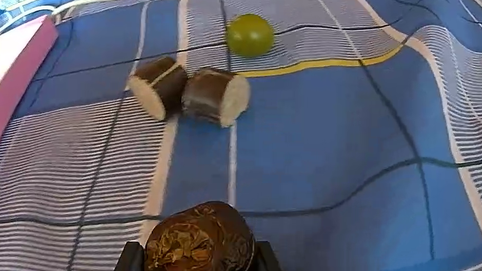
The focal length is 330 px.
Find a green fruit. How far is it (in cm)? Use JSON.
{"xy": [248, 32], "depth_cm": 20.8}
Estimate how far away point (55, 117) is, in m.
0.233
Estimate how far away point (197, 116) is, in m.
0.179
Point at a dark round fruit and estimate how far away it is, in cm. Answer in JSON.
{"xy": [202, 252], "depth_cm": 10.2}
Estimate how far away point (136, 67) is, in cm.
25.2
